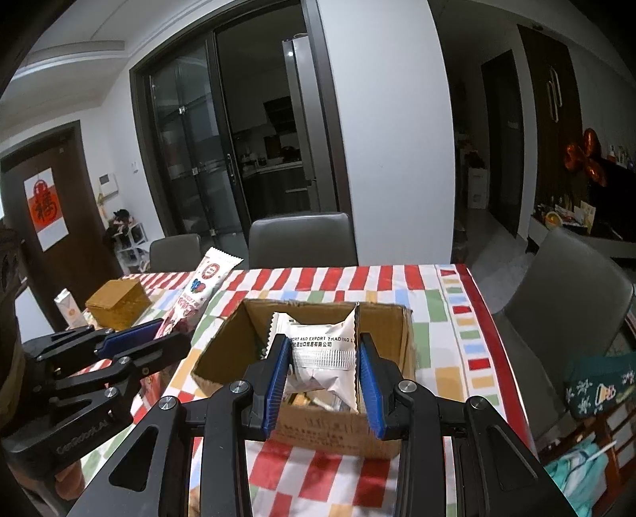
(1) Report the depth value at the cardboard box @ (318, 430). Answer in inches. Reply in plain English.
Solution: The distance from the camera to the cardboard box @ (318, 430) is 7.8 inches.
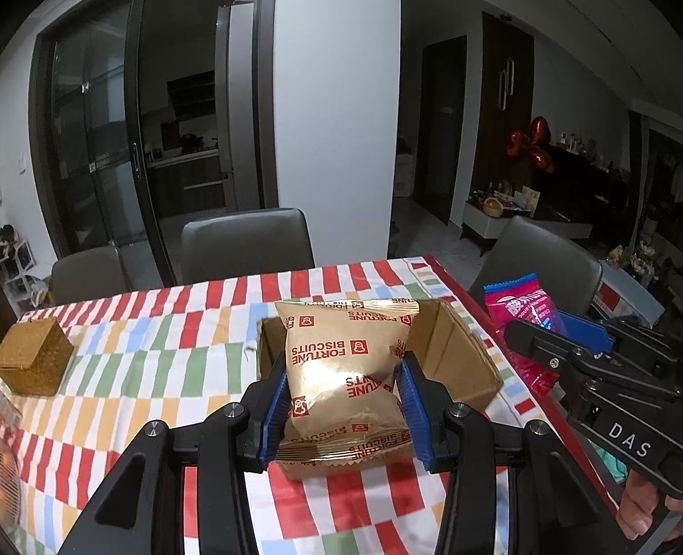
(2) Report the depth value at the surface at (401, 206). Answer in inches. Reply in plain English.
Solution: The distance from the camera to the surface at (401, 206) is 128.9 inches.
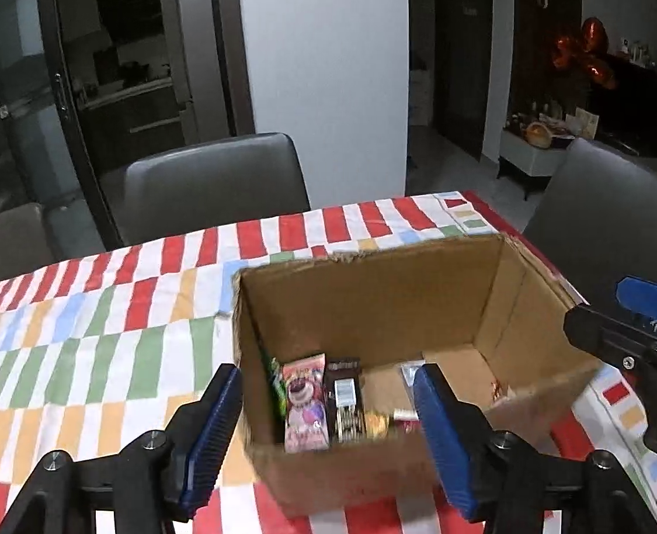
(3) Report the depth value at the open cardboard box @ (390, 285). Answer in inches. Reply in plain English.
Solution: The distance from the camera to the open cardboard box @ (390, 285) is 11.4 inches.
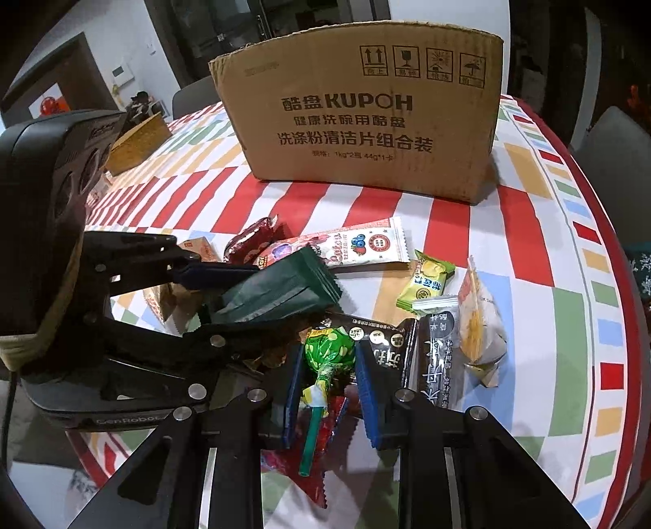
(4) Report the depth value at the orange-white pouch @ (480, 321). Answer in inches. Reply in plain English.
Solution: The distance from the camera to the orange-white pouch @ (480, 321) is 3.7 inches.
